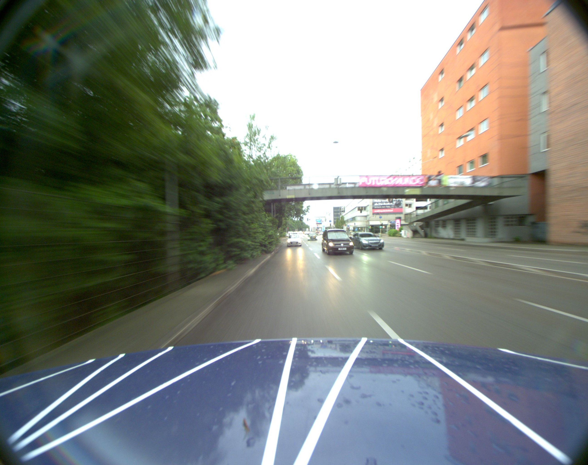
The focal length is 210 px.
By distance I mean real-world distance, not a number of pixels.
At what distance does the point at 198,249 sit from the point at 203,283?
111cm

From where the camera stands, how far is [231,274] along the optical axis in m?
8.05

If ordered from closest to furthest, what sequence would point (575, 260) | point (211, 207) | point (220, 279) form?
point (211, 207) < point (220, 279) < point (575, 260)

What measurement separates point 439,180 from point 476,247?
6996 mm

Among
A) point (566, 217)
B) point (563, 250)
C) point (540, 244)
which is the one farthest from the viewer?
point (540, 244)

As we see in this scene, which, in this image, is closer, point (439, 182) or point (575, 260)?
point (575, 260)

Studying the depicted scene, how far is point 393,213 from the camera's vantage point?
70.9 meters

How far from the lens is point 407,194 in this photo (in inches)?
712

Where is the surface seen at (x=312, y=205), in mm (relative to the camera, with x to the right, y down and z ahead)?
(6363, -11052, 77072)

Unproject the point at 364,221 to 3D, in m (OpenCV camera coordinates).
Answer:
(26.03, -5.16, 77.50)

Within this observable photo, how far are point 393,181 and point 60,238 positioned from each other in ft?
64.3

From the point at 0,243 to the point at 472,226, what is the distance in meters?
36.1

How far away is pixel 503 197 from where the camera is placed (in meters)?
19.6

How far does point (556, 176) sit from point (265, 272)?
24.4 m

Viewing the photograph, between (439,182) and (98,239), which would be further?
(439,182)

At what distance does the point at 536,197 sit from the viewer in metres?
21.9

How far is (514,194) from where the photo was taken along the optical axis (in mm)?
18942

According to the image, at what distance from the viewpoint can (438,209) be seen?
2827cm

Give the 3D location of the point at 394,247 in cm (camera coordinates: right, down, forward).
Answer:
(926, 114, 1920)

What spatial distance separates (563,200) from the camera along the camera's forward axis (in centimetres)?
1621

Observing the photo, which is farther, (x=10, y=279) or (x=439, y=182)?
(x=439, y=182)

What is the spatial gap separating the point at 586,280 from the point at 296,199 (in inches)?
615

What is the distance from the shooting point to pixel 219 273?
8.02 m
